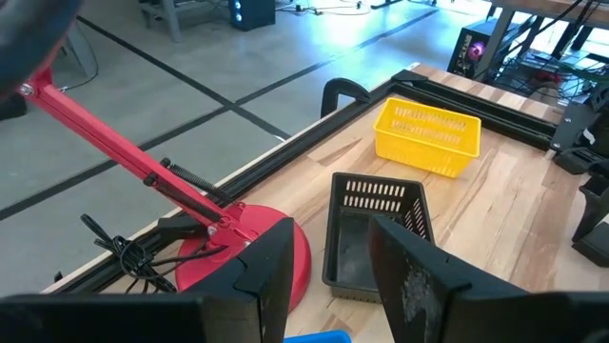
Identify whichever of the spot at pixel (239, 16) and the black frame rail at (289, 152) lies farther from the camera.
=> The spot at pixel (239, 16).
Which has the larger distance to the camera, the spot at pixel (525, 48) or the spot at pixel (266, 54)?
=> The spot at pixel (266, 54).
Please estimate how far the black frame rail at (289, 152) lies from the spot at pixel (525, 119).
=> 45.3 cm.
